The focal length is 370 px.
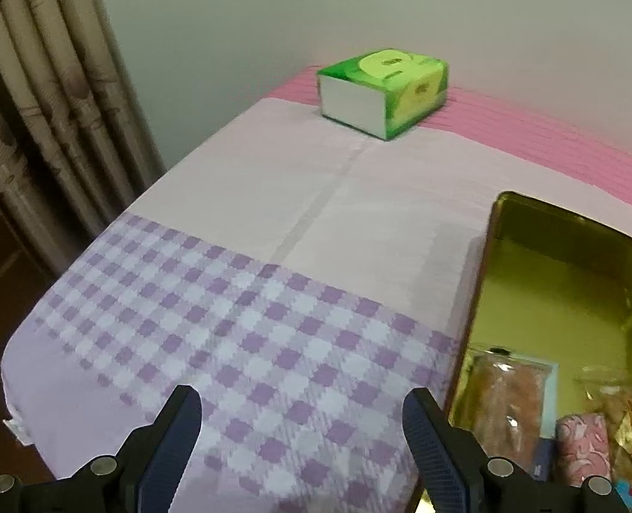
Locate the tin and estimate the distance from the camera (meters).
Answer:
(571,308), 0.224 meters

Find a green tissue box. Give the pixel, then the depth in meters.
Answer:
(383, 91), 0.338 meters

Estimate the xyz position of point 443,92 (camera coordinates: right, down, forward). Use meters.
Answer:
(0.158, -0.205, 0.411)

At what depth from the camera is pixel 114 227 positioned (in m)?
0.319

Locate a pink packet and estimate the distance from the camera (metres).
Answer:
[580,447], 0.141 metres

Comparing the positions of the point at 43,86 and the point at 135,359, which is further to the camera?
the point at 43,86

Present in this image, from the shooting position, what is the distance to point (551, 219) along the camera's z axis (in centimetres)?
23.3

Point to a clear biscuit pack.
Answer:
[504, 405]

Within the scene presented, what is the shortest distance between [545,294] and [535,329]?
3.3cm

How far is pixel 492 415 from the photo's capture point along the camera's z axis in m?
0.151

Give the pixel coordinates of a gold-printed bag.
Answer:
[631, 417]

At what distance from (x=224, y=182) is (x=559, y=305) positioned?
30.6 cm

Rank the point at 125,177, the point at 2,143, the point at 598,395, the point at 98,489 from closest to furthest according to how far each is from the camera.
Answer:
the point at 98,489 < the point at 598,395 < the point at 2,143 < the point at 125,177

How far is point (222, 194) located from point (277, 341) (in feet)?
0.542

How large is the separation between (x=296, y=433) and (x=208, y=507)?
0.066m

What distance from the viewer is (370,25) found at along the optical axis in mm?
469

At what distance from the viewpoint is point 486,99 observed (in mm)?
445

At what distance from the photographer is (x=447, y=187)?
0.319m

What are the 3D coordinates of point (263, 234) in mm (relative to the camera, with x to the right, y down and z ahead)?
(-41, -18, 292)

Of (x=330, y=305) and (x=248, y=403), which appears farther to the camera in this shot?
(x=330, y=305)

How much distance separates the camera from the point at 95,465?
0.065 metres

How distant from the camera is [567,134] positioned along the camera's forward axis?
0.388 meters
